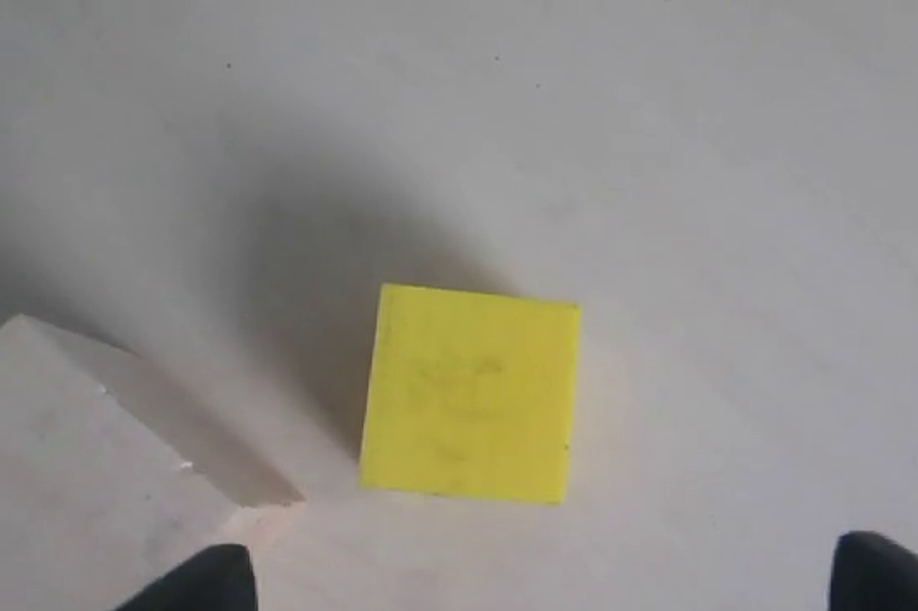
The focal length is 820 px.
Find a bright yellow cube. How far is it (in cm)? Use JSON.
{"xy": [474, 369], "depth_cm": 23.0}
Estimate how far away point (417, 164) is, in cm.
31.0
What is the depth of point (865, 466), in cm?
30.5
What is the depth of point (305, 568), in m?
0.289
